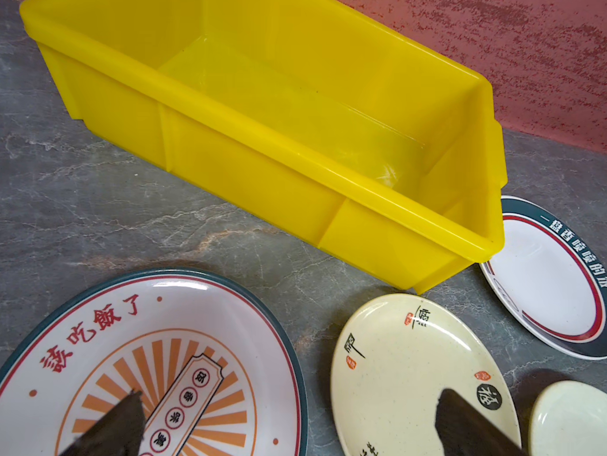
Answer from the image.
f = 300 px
Question: From this vantage point, how far off is the cream plate at 411,378?
Answer: Depth: 24.1 cm.

Question: Need depth of pixel 35,63 from the camera.
Answer: 30.3 cm.

Question: is the camera less than 40 cm away from the sunburst plate at 144,342
Yes or no?
Answer: Yes.

Question: As seen in the photo, which lies farther from the camera: pixel 568,177 or pixel 452,334?
Answer: Pixel 568,177 is the more distant one.

Question: depth of pixel 376,56
Answer: I'd say 35.4 cm.

Question: For this image, determine the depth of pixel 415,361.
Answer: It's about 25.0 cm away.

Question: Depth of pixel 434,301 from the viewer?
Answer: Looks like 29.2 cm.

Question: How far into the scene is pixel 177,329, counting from the camera?
Answer: I'd say 20.6 cm.

